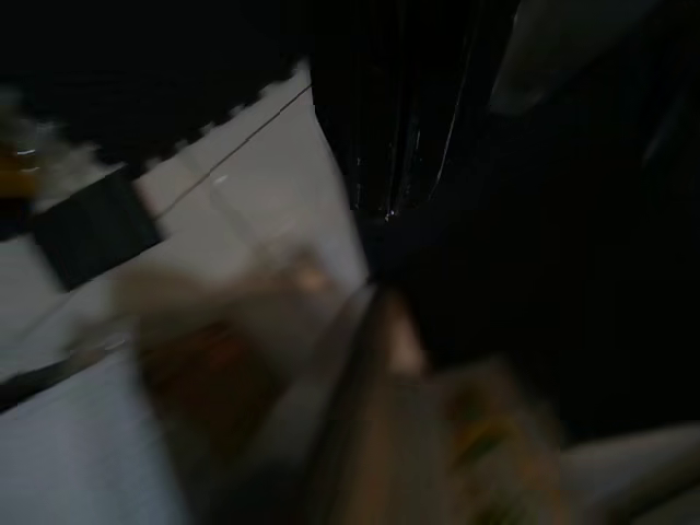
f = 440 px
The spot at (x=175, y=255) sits 71.6 centimetres from the camera.
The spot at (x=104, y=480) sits 34.5 centimetres from the camera.
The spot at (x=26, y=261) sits 74.5 centimetres from the camera.
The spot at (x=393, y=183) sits 8.5 centimetres from the camera.
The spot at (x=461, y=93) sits 6.6 centimetres from the camera.
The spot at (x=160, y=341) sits 75.4 centimetres from the camera.
